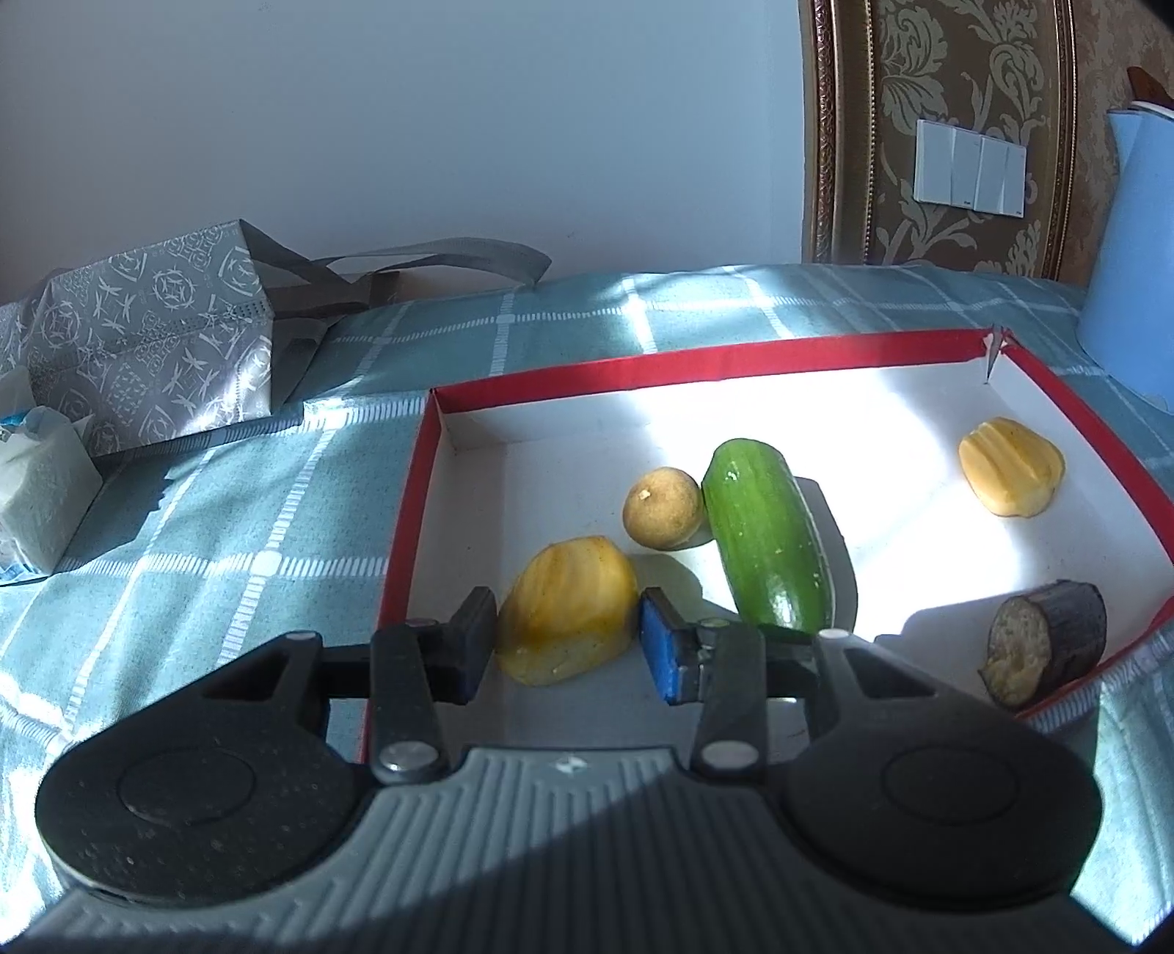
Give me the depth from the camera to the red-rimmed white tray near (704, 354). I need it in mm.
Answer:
241 mm or so.
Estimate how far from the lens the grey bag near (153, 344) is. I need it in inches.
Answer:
About 10.5 in.
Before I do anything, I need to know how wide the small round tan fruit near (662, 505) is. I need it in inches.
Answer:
Around 1.1 in across.
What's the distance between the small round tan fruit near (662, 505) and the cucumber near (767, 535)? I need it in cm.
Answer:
Just about 3.8 cm.
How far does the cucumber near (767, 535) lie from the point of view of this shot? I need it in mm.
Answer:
Somewhere near 154 mm.
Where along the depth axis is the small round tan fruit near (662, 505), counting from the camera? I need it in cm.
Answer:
I'd say 17.9 cm.
